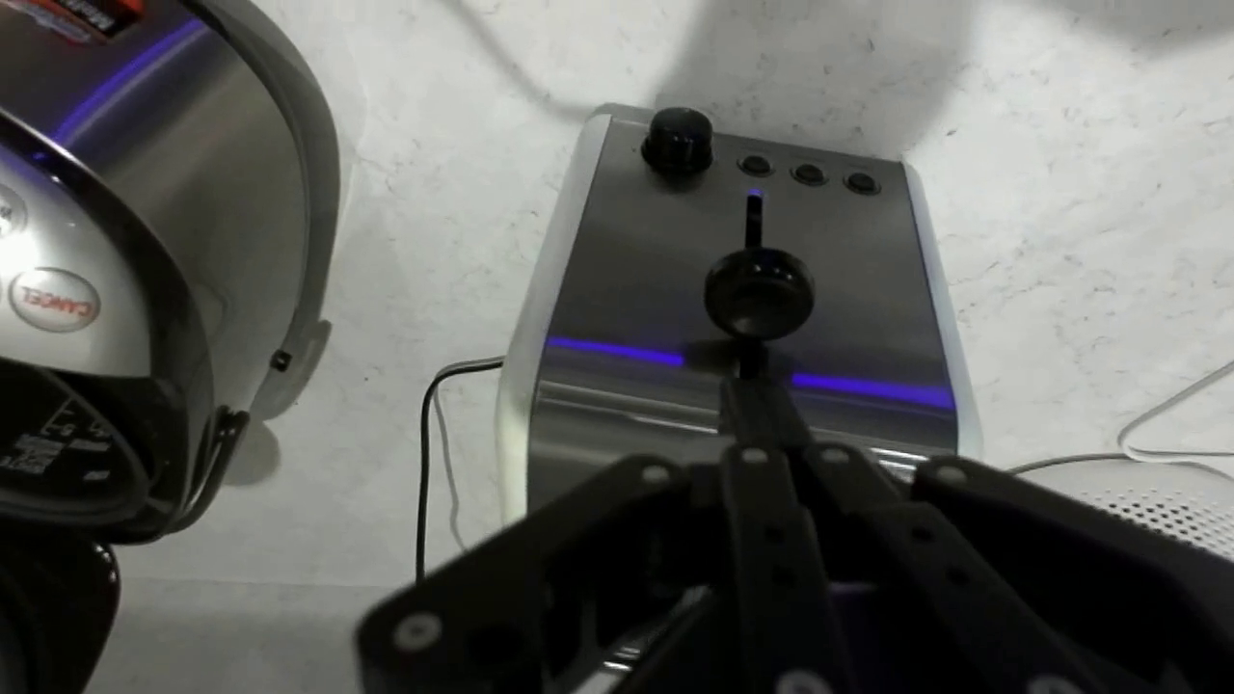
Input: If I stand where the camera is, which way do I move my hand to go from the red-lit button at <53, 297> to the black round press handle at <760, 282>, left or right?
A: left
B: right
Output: B
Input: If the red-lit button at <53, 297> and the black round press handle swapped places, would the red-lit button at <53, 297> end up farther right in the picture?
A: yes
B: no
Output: A
